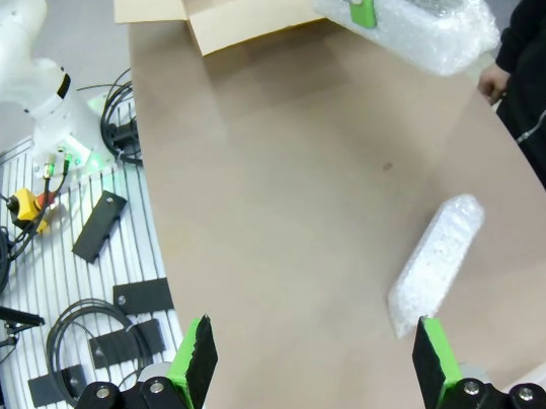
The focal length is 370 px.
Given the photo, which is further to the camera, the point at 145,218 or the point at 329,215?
the point at 145,218

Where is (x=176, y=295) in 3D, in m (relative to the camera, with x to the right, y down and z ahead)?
(-0.133, 0.123, 0.485)

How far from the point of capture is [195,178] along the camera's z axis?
558 millimetres

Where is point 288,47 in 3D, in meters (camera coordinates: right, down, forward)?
(0.026, -0.300, 0.657)

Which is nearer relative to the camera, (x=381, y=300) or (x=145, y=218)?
(x=381, y=300)

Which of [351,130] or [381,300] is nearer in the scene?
[381,300]

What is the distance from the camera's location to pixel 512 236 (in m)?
0.46

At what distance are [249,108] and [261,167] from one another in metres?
0.12

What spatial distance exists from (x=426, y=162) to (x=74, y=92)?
2.289 feet

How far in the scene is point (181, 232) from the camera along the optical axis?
523mm

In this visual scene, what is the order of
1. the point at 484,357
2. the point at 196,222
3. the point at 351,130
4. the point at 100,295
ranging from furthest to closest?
the point at 100,295 > the point at 351,130 > the point at 196,222 > the point at 484,357

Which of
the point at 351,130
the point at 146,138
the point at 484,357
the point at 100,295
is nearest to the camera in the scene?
the point at 484,357

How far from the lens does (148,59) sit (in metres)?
0.69

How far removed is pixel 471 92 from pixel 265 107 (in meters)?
0.37

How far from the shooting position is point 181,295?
48.5 centimetres

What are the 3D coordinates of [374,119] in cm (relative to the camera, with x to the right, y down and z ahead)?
(16.1, -13.7, 56.6)

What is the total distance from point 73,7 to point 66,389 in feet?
10.09

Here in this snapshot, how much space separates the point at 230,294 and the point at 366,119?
1.115ft

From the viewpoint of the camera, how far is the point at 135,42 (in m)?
0.73

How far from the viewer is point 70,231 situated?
714 millimetres

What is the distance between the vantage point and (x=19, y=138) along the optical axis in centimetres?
179.9

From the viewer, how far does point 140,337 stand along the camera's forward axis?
0.59 metres

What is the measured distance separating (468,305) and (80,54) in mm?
2608
